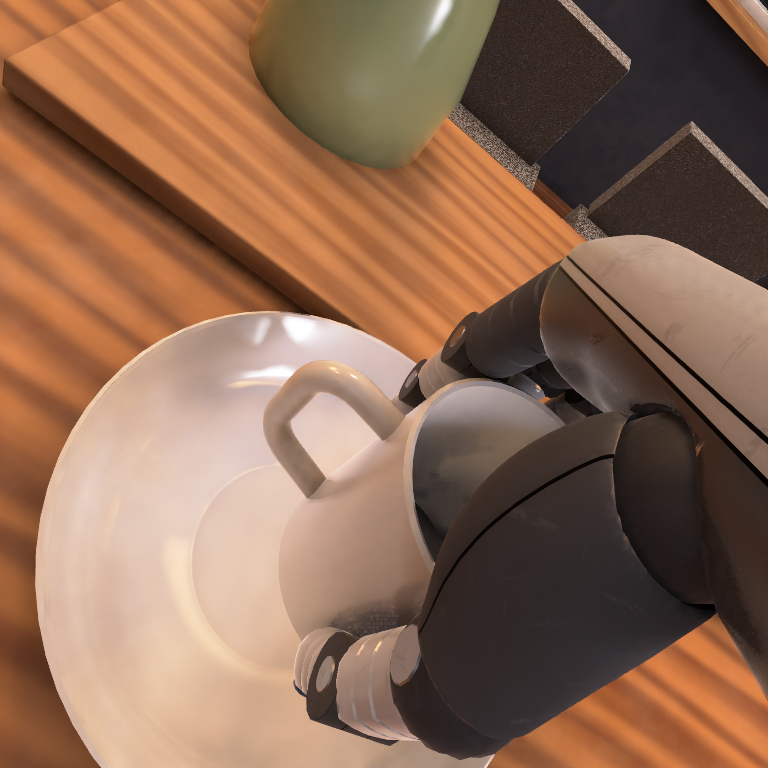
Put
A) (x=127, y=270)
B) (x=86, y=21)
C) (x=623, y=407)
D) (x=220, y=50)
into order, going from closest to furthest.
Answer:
(x=623, y=407)
(x=127, y=270)
(x=86, y=21)
(x=220, y=50)

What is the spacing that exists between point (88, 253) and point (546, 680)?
323 mm

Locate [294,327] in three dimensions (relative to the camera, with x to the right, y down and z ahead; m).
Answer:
(-0.048, -0.030, 0.328)

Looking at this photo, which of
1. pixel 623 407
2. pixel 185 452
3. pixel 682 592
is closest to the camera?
pixel 682 592

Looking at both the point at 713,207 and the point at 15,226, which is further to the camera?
the point at 713,207

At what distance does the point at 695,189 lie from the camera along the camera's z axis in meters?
1.11

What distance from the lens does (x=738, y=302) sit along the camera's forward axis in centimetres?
10.6

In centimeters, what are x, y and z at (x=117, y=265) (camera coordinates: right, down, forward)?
(-14.9, -6.6, 34.4)

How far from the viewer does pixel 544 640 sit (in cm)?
10.5

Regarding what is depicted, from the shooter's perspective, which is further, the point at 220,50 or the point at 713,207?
the point at 713,207

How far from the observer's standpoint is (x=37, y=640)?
9.89 inches

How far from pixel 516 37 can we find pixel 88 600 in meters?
1.08

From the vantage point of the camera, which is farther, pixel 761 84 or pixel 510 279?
pixel 761 84

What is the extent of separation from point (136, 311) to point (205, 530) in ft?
0.42

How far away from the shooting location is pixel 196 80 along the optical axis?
1.345 feet

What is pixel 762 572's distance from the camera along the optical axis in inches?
3.02

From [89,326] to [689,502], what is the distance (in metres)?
0.31

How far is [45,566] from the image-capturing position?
216 mm

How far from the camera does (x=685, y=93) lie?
213.2 cm

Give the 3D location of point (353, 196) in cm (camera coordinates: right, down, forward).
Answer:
(-2.2, -13.5, 44.5)

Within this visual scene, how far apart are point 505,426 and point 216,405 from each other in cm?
15.9

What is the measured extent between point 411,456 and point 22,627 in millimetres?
189

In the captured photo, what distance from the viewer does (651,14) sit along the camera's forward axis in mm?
2005
